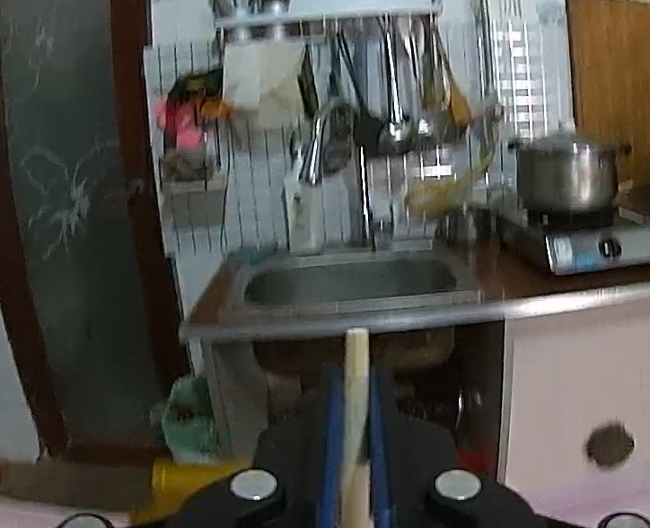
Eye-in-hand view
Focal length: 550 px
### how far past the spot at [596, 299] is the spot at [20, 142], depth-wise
The front-to-back separation from the spot at [596, 299] back to the spot at [20, 142] is 1.7 feet.

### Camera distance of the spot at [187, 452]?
The spot at [187, 452] lies at roughly 4.2 feet from the camera.

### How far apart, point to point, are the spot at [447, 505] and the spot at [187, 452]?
Measured in 3D, the distance from the spot at [447, 505] to the spot at [187, 452] is 4.4 feet.

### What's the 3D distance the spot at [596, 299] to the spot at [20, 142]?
The real-world distance between the spot at [596, 299] and the spot at [20, 142] is approximately 5.3 feet.

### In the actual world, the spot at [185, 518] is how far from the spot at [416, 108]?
The estimated distance from the spot at [416, 108] to the spot at [185, 518] is 4.6 feet.

